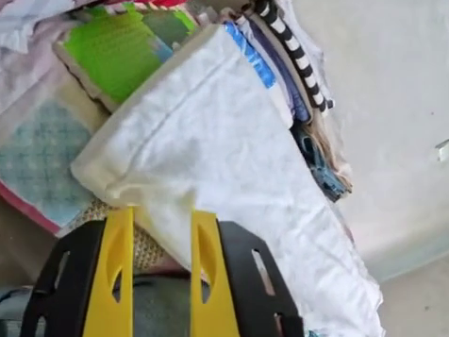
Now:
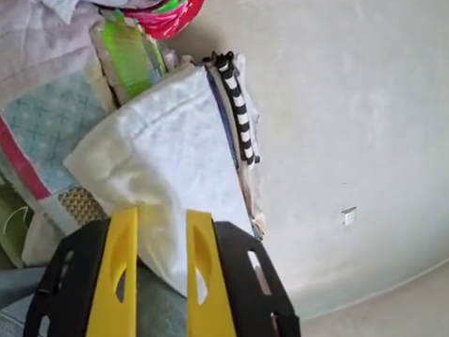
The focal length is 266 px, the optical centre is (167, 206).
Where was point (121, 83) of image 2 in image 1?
[103, 91]
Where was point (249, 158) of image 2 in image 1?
[320, 104]
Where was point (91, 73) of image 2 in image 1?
[65, 94]
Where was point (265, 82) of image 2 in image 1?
[320, 14]
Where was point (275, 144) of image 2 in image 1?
[349, 81]
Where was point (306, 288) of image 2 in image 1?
[408, 236]
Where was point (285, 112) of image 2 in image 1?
[349, 43]
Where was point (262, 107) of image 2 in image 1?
[324, 42]
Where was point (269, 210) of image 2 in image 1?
[355, 158]
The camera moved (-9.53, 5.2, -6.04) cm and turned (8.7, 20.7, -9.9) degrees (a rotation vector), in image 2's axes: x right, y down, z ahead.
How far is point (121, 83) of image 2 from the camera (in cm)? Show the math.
Same point in image 1: (103, 91)
Lens distortion: too large to triangulate
Depth by eye ≈ 32.8 cm
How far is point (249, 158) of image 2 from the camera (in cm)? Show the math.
Same point in image 1: (320, 104)
Lens distortion: too large to triangulate
Depth by eye ≈ 102.1 cm
